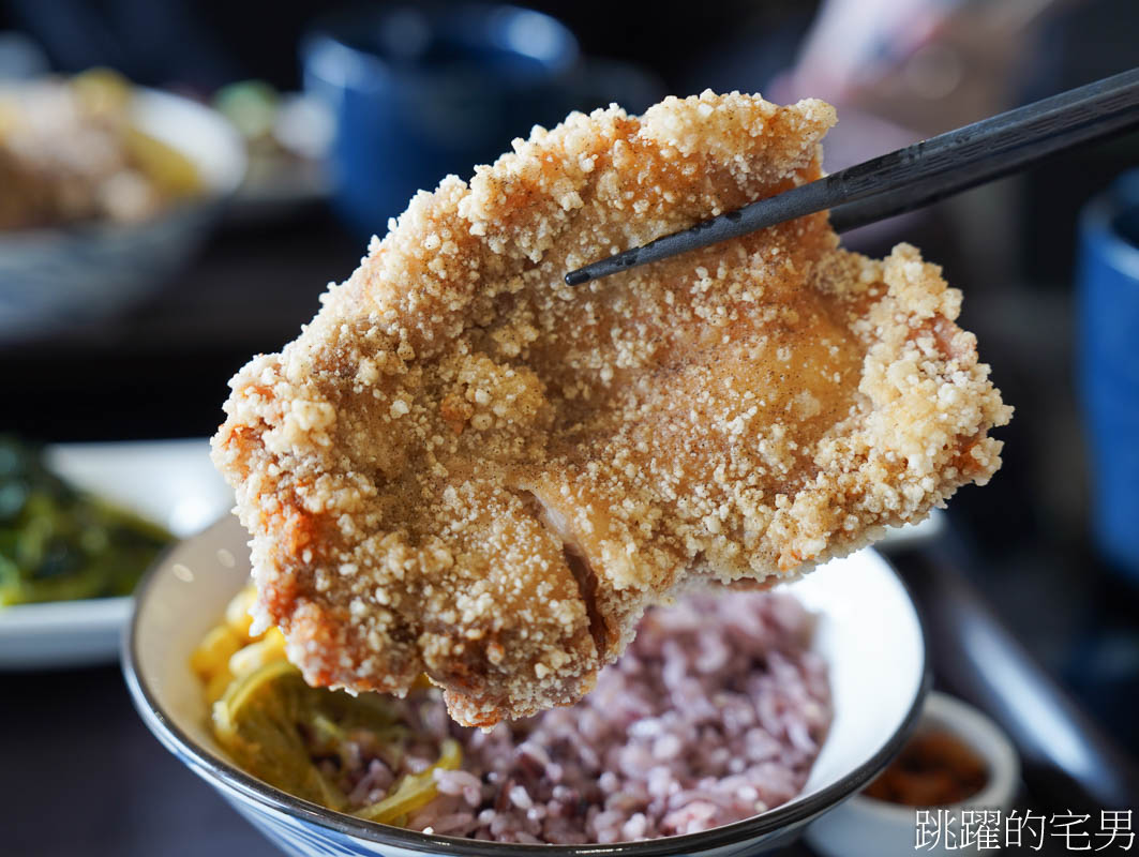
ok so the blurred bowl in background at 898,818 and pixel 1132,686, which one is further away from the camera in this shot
pixel 1132,686
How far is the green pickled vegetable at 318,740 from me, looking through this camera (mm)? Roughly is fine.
382
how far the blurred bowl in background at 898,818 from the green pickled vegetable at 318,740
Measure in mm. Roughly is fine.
141
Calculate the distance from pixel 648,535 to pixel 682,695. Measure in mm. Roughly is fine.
83
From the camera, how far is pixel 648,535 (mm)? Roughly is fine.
330
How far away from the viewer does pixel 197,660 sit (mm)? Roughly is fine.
392
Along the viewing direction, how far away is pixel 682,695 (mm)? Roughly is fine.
399
